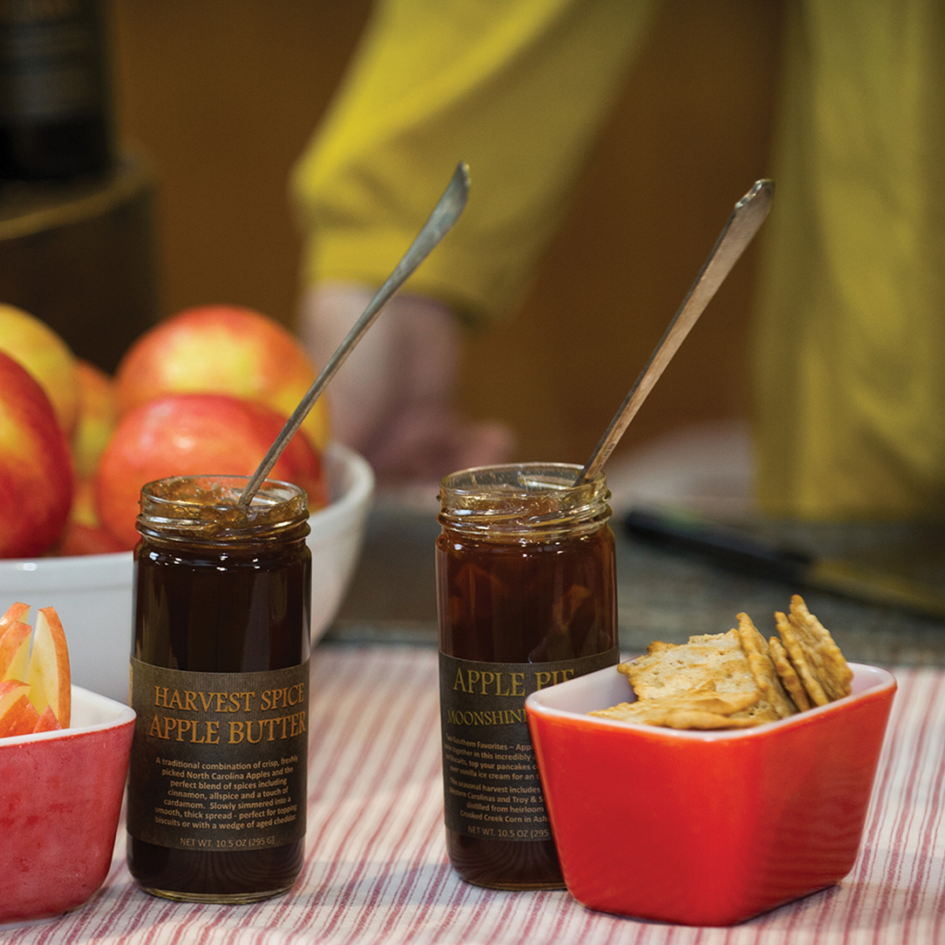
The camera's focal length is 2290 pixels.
Measure how far the red square bowl seen at x=705, y=800 and the red and yellow apple seen at x=196, y=451 are from each other.
a) 0.264 meters b) 0.472 meters
a

What's the range from the camera to the glass jar seen at x=220, y=689?
a) 0.385 meters b) 0.200 meters c) 0.740 meters
c

For the red and yellow apple seen at x=196, y=451 and the red square bowl seen at x=705, y=800, whose distance to the camera is larger?
a) the red and yellow apple b) the red square bowl
a

In this photo, does the spot at x=11, y=495 lie less than 0.44 meters from the point the shot was taken from?
a) No b) Yes
a

How far from the camera would you say the metal spoon seen at x=368, y=318 is?
a) 1.436 meters b) 0.735 meters c) 0.376 meters
b

